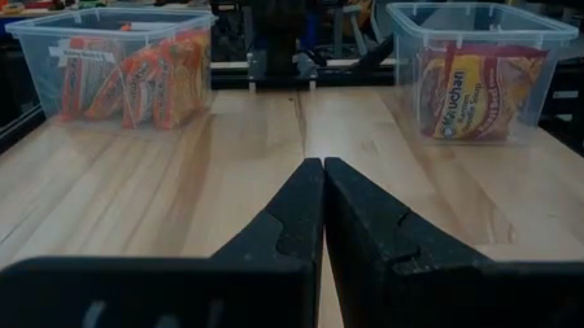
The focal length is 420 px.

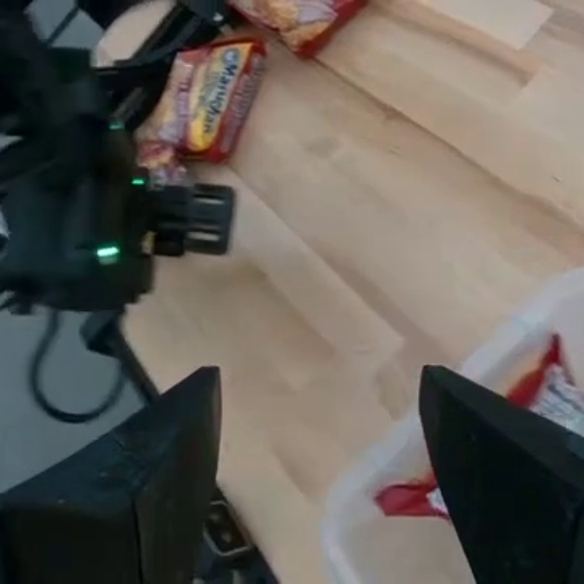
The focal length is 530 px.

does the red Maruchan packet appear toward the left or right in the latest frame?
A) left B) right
A

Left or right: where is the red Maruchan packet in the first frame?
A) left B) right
B

